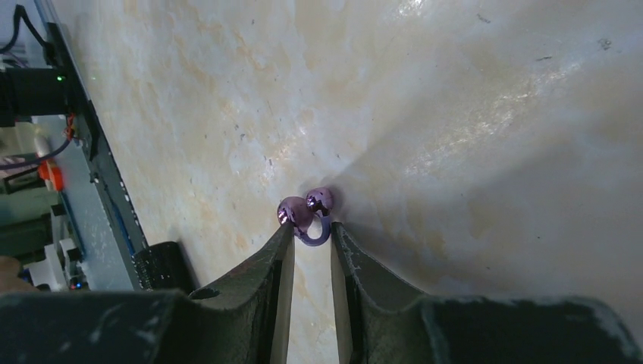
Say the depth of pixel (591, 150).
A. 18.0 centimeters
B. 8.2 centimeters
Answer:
B
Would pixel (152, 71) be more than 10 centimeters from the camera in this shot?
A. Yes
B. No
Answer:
A
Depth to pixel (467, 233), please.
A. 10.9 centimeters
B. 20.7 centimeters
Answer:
A
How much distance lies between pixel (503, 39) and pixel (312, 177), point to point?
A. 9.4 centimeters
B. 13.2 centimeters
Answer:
A
